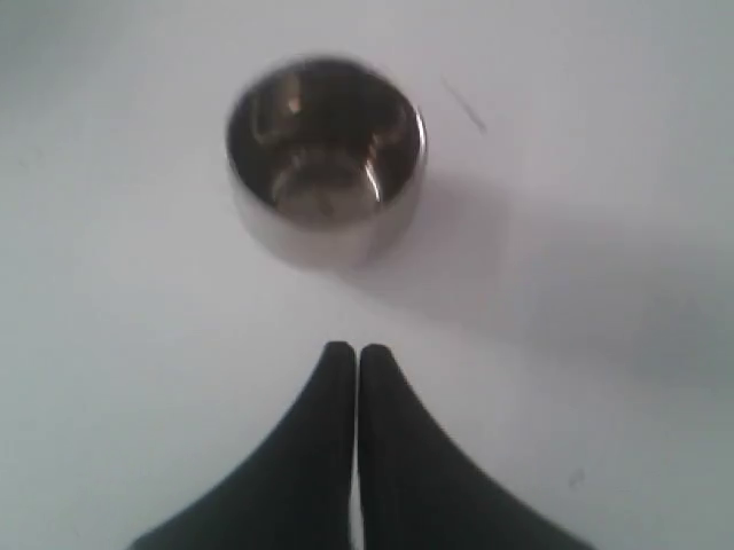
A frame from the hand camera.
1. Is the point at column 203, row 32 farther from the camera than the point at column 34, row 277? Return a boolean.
True
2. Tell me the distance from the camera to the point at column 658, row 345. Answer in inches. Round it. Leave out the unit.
10
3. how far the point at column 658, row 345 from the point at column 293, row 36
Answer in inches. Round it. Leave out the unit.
9
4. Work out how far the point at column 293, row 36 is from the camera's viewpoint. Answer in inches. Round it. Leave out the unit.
12
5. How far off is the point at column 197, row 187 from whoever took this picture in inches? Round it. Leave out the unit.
11
